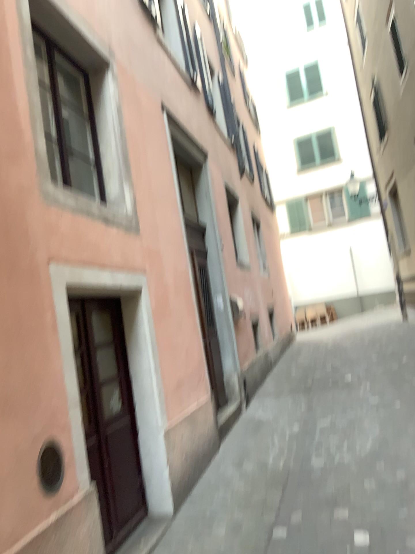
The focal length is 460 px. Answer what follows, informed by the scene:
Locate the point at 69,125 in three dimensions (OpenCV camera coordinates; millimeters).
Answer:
(-1132, -1218, 3773)

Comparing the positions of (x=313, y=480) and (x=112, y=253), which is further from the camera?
(x=313, y=480)

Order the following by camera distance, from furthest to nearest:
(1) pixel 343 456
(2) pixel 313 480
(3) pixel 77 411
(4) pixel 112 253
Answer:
(1) pixel 343 456
(2) pixel 313 480
(4) pixel 112 253
(3) pixel 77 411

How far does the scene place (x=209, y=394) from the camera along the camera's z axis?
4.86m

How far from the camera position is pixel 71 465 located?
225 centimetres

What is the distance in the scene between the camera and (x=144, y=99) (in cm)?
443

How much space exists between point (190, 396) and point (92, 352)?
4.45ft

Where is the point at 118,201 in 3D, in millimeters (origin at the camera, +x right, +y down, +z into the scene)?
(-673, -558, 3492)

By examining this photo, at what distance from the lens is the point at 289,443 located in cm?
455

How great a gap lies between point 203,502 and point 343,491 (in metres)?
1.04

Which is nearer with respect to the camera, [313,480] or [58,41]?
[58,41]

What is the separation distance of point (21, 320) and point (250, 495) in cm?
238

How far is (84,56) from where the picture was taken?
3559 millimetres

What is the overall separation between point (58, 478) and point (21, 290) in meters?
0.88

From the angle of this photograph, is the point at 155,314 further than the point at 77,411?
Yes

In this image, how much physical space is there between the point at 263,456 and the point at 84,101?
3505 millimetres

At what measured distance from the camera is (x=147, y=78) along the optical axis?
4.82 m

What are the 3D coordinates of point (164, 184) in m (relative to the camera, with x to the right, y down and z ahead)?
(-0.43, -0.88, 4.48)

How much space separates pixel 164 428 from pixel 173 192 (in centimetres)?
234

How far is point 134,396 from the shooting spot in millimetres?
3426

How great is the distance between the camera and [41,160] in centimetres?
247

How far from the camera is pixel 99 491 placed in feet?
9.41

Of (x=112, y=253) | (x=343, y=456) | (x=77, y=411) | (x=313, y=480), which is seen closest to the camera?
(x=77, y=411)
